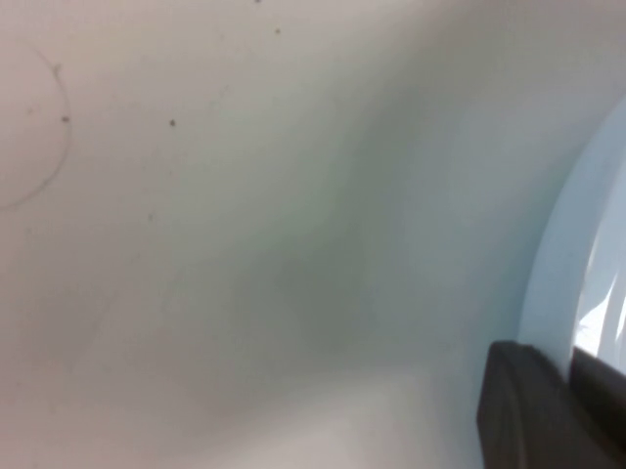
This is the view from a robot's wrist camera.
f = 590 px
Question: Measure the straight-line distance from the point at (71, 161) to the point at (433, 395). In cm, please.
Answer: 8.9

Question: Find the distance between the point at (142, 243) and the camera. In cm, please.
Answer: 11.0

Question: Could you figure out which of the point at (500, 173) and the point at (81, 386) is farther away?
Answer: point at (500, 173)

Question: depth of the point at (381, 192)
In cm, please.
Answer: 13.4

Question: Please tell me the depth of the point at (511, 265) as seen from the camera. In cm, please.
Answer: 14.7

